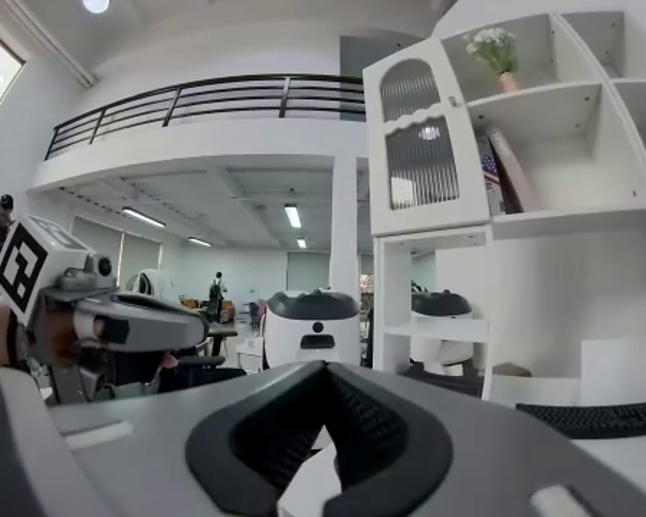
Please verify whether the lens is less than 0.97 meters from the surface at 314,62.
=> No.
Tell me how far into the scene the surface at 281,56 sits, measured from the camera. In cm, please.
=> Around 229.5 centimeters.
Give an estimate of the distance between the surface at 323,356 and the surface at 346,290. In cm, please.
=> Around 82.6 centimeters.
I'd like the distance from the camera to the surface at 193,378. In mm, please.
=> Around 923 millimeters.
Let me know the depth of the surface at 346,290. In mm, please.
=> Around 1787 millimeters.
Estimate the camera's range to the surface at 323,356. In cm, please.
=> Around 101.4 centimeters.
